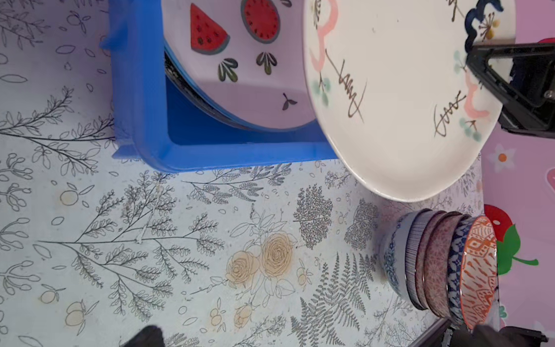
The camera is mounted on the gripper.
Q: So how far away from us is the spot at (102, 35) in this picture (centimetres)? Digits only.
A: 23.9
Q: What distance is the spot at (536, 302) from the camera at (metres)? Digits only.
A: 0.699
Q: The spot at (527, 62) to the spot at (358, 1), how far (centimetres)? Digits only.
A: 16.9
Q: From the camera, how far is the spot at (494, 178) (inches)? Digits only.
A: 29.3
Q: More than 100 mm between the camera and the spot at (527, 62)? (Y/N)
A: Y.
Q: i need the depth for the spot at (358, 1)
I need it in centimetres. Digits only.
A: 18.3
